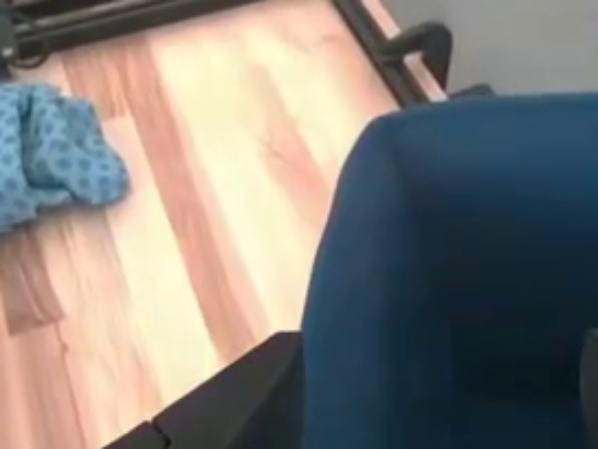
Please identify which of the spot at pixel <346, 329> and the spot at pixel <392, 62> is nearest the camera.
The spot at pixel <346, 329>.

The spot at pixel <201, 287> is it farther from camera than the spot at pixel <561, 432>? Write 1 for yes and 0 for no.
1

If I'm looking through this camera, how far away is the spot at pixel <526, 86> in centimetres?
183.1 cm.

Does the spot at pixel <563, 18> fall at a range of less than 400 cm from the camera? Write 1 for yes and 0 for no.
1

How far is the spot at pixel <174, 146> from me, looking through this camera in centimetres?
63.5 cm.

